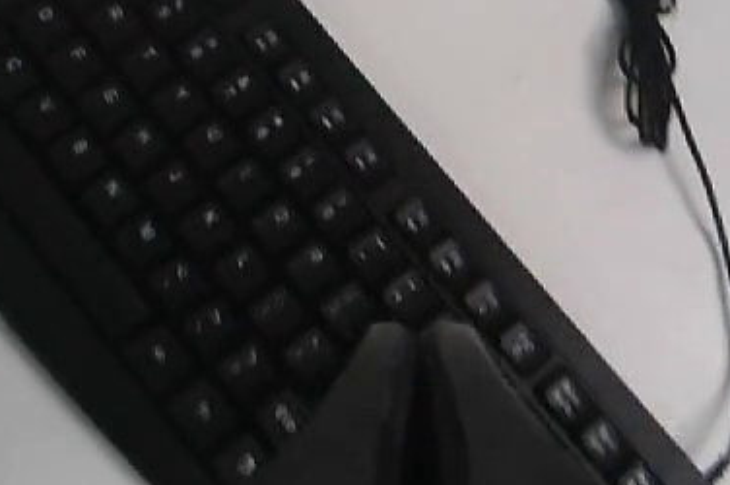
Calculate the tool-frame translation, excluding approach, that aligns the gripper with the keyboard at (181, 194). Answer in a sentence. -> Move 7.7 cm left and 4.8 cm down.
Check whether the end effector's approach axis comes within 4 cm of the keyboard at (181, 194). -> no
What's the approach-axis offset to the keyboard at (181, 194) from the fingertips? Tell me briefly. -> Still 20.9 cm.
